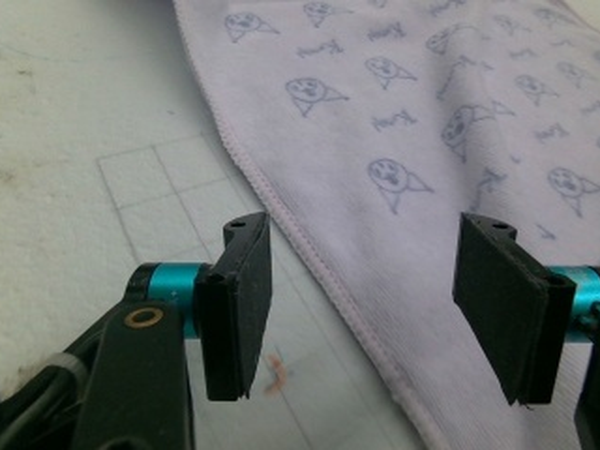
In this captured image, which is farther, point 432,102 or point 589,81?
point 589,81

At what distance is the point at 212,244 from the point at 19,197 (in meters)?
0.06

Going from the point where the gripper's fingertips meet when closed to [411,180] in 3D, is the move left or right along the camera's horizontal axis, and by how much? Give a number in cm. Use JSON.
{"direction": "right", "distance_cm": 3.1}

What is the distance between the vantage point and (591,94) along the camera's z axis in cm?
25.4

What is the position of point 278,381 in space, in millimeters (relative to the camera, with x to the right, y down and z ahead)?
(-6, 44, 114)

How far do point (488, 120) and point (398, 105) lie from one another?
44mm

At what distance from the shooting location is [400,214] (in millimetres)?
158

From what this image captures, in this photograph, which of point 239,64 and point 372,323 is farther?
point 239,64

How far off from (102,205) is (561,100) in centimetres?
25.9

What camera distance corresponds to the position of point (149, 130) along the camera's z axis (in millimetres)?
160

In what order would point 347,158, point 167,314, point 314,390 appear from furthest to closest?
point 347,158 > point 314,390 > point 167,314

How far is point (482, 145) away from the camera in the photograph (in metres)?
0.18

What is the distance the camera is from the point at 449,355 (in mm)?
128

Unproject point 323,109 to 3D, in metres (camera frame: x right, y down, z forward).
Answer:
(0.011, -0.052, 0.185)

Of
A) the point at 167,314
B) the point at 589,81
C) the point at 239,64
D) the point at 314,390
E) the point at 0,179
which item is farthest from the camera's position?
the point at 589,81

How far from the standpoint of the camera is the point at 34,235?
4.98 inches

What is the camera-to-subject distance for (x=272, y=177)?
0.16 metres

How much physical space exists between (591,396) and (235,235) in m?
0.07

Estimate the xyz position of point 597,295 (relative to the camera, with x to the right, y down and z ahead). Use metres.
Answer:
(0.055, 0.013, 0.071)

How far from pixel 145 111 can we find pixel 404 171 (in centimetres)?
10.9

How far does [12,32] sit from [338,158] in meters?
0.15

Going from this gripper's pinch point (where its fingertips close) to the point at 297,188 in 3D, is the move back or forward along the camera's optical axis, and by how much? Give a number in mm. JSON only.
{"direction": "forward", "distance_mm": 43}

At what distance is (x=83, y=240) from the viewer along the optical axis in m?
0.13

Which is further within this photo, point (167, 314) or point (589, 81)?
point (589, 81)

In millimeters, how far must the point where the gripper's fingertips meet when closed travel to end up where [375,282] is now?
31

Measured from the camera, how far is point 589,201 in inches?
7.30

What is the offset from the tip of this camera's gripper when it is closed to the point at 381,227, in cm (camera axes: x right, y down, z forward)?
(1.4, -0.6, 4.0)
